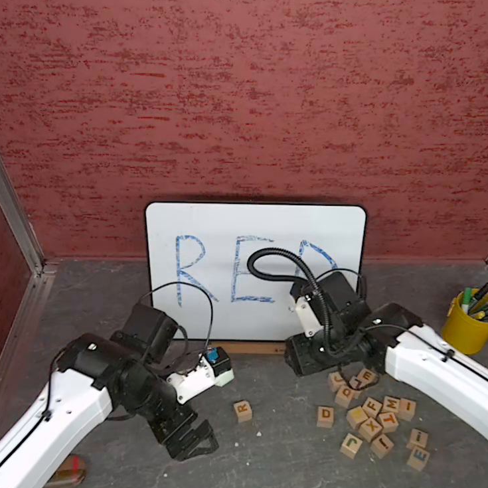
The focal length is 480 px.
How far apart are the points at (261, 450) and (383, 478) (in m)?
0.231
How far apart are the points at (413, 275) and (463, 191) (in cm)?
22.8
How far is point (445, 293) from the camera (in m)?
1.178
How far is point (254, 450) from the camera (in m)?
0.916
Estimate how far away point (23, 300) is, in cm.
121.6
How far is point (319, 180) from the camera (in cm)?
107.8
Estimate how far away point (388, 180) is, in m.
1.079
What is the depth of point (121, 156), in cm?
103.0
